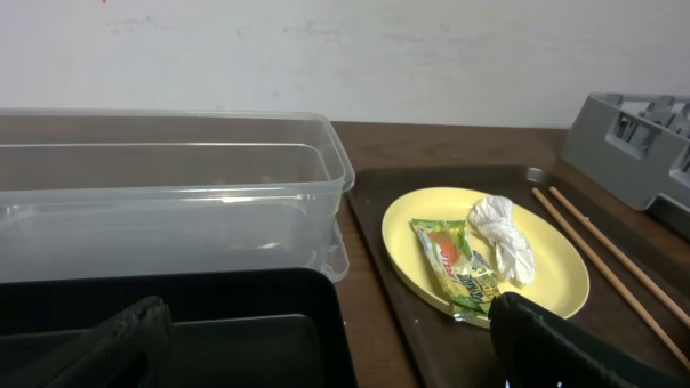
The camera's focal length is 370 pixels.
fingertip-to-plate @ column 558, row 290 distance	308 mm
